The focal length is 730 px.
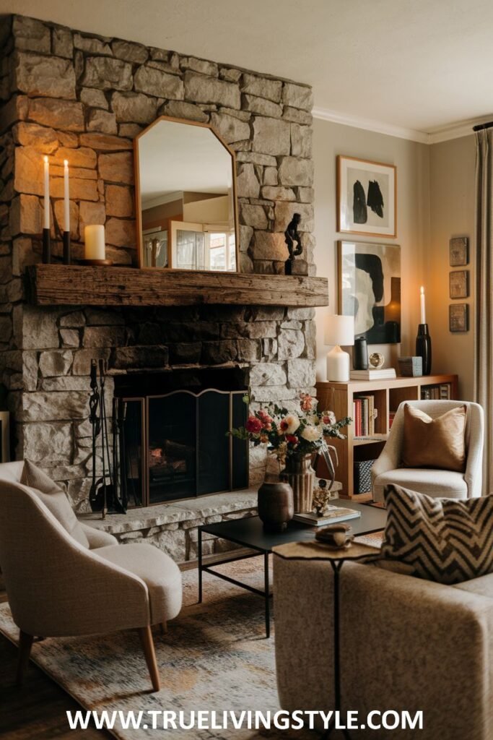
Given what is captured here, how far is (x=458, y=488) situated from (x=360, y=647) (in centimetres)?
223

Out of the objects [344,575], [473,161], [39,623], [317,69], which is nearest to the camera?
[344,575]

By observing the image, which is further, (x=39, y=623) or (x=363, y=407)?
(x=363, y=407)

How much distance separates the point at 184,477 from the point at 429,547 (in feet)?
8.06

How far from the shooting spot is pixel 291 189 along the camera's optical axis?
4840 millimetres

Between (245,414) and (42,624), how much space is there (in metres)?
2.23

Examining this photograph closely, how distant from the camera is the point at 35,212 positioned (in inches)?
148

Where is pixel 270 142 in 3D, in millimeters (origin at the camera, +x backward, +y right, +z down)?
(-4703, 154, -1469)

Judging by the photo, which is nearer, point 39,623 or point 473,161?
point 39,623

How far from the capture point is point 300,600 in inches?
89.7

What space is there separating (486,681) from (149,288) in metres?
2.75

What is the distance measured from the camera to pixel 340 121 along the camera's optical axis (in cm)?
550

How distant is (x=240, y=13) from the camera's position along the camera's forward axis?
3717 mm

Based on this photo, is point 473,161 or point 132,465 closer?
point 132,465

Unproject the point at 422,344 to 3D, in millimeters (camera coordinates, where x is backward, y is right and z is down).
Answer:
(-5832, 1414, -206)

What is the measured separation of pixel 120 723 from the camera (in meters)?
2.39

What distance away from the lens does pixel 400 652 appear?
6.43 feet

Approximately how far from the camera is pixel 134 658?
2.87 m

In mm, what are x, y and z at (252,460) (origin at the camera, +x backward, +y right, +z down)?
(-4645, 37, 579)

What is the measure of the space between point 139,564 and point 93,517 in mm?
1115

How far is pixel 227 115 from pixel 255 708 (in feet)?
11.1

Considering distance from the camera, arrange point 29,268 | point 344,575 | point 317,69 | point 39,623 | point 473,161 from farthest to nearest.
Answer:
point 473,161 → point 317,69 → point 29,268 → point 39,623 → point 344,575

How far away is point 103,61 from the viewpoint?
396cm
